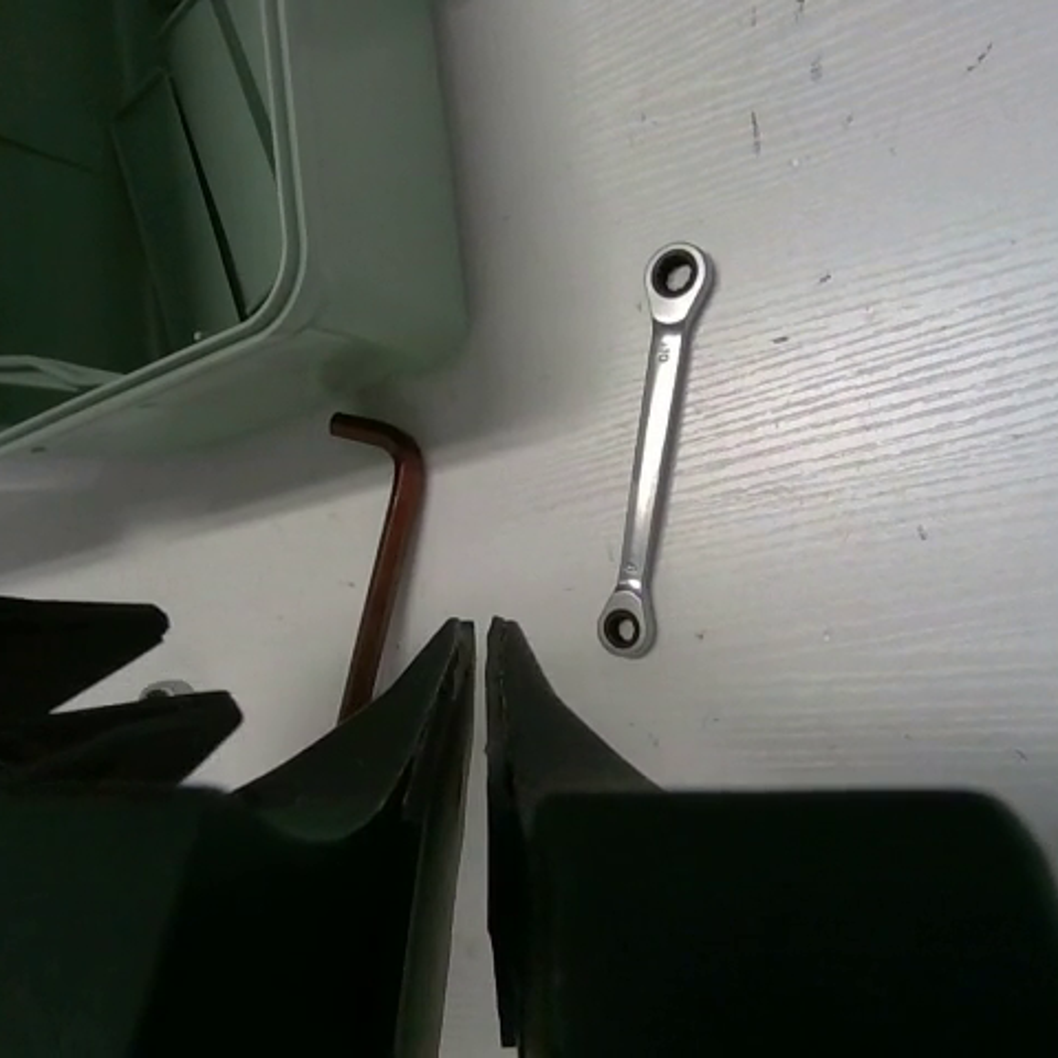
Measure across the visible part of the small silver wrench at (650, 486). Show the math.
Physical span: about 13.9 cm
Endpoints: (628, 655), (684, 242)
Span in the image = sqrt((684 - 628)^2 + (655 - 242)^2) = 417 px
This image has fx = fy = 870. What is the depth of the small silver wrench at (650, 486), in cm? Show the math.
Depth = focal length * physical span / span in the image = 870 * 13.9 / 417 = 29.0 cm
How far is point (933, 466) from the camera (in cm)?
24.9
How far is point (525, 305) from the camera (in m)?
0.321
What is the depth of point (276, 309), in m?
0.237
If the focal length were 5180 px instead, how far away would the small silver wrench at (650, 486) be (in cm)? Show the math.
Depth = focal length * physical span / span in the image = 5180 * 13.9 / 417 = 172.7 cm
